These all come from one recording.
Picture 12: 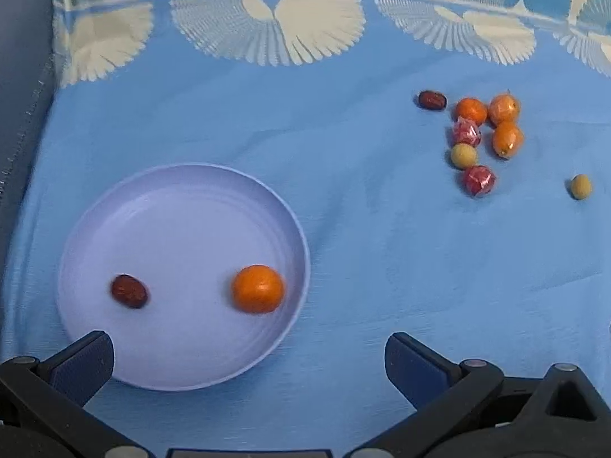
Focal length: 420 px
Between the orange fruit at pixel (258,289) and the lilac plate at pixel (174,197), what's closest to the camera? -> the orange fruit
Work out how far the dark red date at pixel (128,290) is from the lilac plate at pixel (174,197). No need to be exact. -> 100 mm
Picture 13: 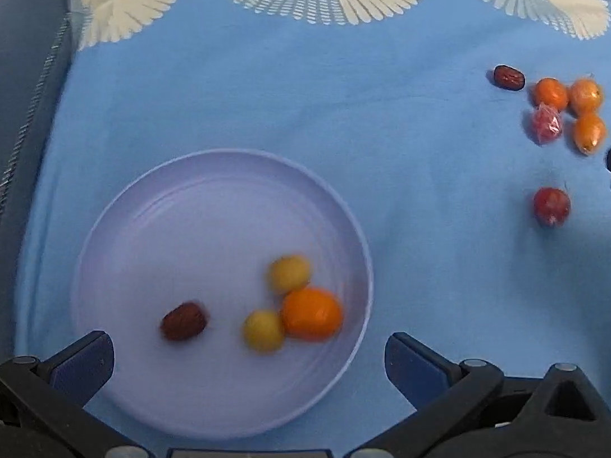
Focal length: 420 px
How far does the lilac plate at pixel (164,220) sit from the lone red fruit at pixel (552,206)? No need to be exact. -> 301 mm
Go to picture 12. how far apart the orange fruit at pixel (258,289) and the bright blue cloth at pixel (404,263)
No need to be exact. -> 132 mm
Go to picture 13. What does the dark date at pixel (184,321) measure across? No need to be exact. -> 23 mm
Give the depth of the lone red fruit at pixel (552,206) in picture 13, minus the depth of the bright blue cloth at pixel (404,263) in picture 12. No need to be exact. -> -71 mm
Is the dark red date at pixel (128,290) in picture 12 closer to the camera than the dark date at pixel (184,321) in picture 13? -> nope
